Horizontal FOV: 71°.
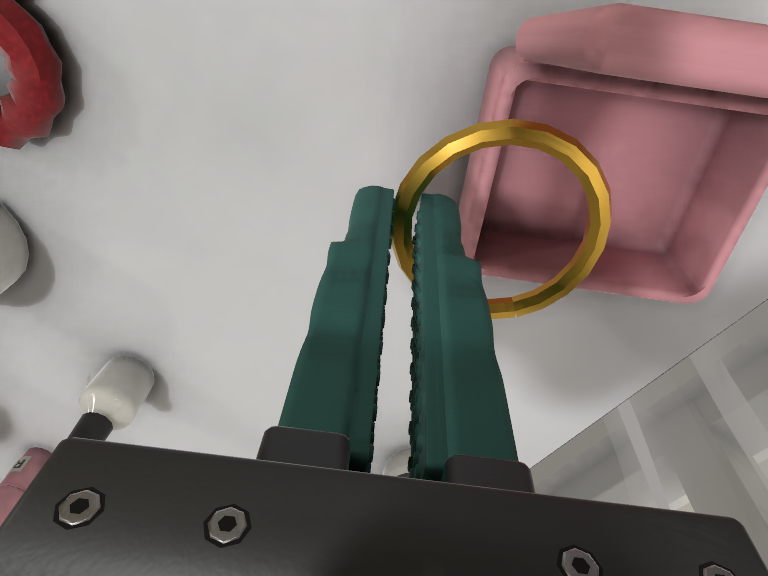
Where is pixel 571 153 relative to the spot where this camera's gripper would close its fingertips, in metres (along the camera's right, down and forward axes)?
(0.045, -0.015, -0.018)

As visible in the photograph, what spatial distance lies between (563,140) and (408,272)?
0.195 ft

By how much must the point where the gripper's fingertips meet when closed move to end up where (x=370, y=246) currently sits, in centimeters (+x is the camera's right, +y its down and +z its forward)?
(-1.0, 1.3, -3.8)

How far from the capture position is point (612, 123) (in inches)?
8.53

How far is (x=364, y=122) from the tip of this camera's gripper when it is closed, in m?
0.078

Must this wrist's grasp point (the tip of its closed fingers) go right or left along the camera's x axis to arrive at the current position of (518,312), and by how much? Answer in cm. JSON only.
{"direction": "right", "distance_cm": 3.8}

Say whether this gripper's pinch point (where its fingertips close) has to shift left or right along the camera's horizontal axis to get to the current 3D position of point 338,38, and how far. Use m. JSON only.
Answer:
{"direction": "left", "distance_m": 0.024}

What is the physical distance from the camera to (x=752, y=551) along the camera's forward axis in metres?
0.060

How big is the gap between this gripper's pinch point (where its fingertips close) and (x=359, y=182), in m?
0.081

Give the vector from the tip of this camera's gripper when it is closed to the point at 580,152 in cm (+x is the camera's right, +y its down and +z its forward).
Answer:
(4.8, -1.5, -1.8)

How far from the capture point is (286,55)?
21.5 centimetres

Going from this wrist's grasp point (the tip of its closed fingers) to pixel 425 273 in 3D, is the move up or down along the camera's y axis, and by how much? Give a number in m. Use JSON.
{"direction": "down", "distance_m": 0.019}

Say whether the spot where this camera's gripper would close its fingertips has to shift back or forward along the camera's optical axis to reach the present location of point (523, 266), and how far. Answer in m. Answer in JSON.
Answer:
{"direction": "forward", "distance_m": 0.050}

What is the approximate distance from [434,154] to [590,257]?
58 mm

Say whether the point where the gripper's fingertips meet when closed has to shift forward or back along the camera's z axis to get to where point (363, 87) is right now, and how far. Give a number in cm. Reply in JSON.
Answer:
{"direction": "forward", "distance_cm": 5.3}

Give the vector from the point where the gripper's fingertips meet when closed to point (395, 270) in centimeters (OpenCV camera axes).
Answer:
(-0.1, 1.4, 9.9)

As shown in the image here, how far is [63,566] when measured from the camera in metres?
0.051

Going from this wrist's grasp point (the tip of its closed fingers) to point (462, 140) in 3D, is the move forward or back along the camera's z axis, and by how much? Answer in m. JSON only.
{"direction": "back", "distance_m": 0.018}

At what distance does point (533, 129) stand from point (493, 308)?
59mm

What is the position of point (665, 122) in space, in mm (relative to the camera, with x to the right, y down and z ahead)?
(112, -66, 215)
